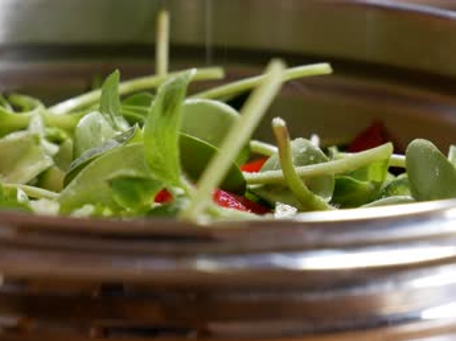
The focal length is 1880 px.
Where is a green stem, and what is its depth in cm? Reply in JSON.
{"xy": [132, 89], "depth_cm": 55.0}
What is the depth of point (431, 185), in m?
0.425
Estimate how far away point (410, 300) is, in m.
0.329
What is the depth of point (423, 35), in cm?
55.0
